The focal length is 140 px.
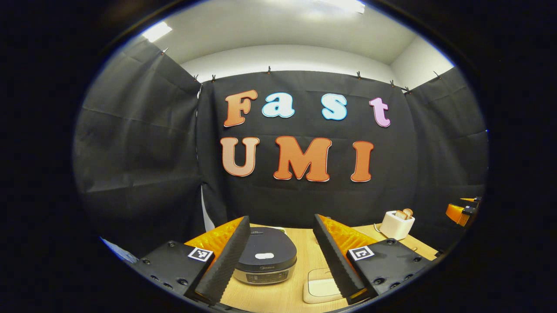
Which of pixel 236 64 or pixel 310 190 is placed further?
pixel 236 64

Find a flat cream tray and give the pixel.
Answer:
(320, 290)

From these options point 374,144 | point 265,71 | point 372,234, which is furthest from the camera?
point 265,71

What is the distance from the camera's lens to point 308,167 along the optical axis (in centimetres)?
83.6

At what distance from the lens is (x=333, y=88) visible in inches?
32.59

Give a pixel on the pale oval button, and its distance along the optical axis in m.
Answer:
[264,256], 0.317 m

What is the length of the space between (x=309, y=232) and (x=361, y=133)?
778mm

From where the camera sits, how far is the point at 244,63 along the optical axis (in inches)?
39.50

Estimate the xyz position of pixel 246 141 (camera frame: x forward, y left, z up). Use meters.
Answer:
(0.927, 0.232, 0.126)

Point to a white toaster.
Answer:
(396,224)

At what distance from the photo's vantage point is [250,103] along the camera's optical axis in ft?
3.07

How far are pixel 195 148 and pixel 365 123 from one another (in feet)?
4.33

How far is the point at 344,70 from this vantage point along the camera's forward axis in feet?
2.87

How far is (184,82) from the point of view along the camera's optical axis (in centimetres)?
78.2

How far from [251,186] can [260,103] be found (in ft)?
2.16

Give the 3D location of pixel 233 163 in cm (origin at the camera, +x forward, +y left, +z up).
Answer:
(95.6, 33.2, -4.1)

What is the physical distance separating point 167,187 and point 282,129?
86.8 cm

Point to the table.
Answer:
(278, 295)

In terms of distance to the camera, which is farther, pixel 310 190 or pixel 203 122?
pixel 203 122

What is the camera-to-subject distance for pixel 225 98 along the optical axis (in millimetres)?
968

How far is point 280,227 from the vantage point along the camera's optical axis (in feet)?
2.54
